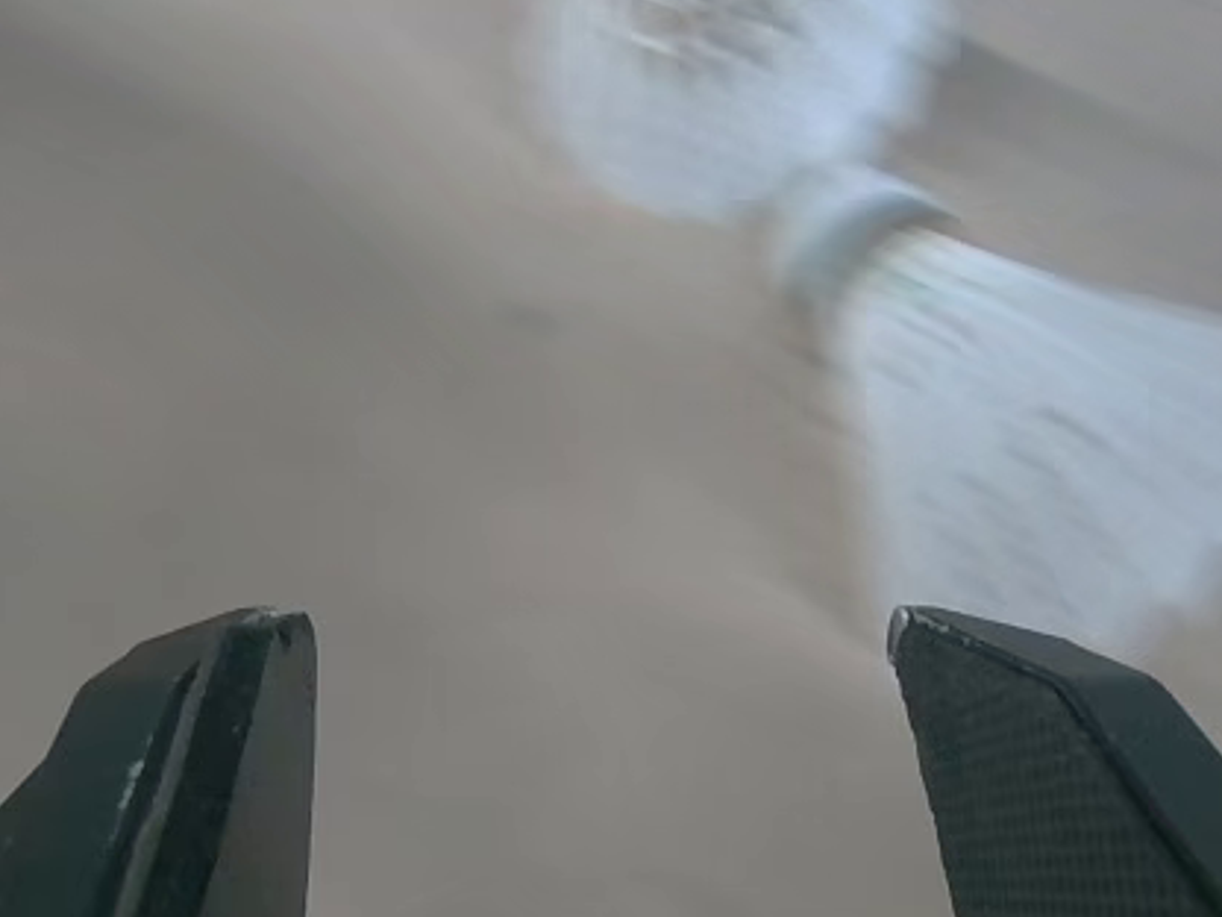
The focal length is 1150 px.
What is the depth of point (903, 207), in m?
0.203
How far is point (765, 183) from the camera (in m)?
0.206
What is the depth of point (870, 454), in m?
0.176
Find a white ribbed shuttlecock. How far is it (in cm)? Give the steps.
Pixel: (741, 27)
Edges: (536, 22), (950, 22)
Size in the image = 950 − 536 = 414 px
Real size ≈ 8.3 cm
Depth = focal length × real size / size in the image = 1150 × 8.3 / 414 = 23.1 cm
